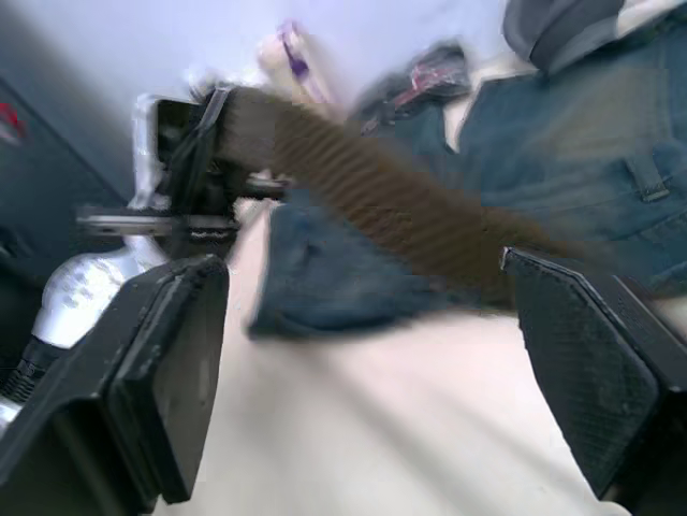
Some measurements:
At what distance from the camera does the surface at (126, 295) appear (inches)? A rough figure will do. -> Looks like 3 inches.
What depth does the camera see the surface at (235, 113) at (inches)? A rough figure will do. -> I'd estimate 7 inches.
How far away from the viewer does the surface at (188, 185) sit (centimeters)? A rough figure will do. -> It's roughly 21 centimeters from the lens.
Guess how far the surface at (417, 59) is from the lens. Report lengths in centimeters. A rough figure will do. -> Roughly 66 centimeters from the viewpoint.
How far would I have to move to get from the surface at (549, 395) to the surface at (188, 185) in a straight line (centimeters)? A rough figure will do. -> About 18 centimeters apart.
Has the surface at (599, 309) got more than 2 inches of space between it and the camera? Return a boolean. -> true
